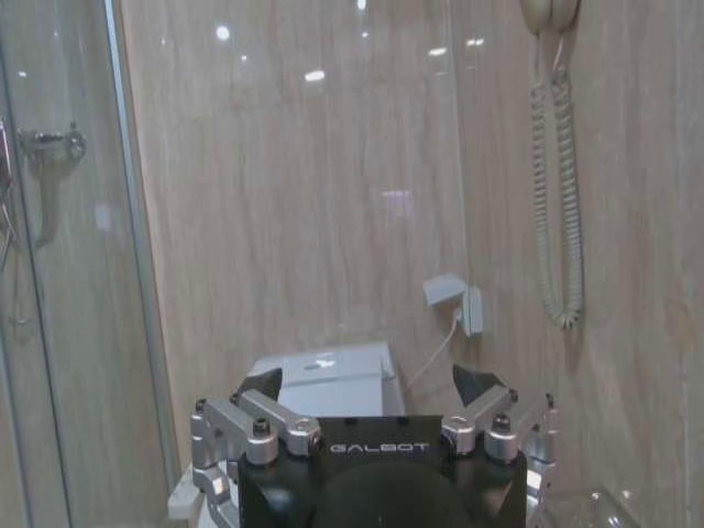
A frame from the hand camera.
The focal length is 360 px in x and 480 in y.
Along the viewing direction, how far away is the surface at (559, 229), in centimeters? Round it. 49cm
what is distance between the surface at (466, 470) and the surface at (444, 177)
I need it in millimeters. 1031mm
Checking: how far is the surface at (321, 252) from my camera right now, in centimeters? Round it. 115cm
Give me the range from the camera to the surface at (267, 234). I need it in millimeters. 1156mm
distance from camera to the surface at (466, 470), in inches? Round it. 5in
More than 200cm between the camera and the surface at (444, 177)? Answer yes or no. no
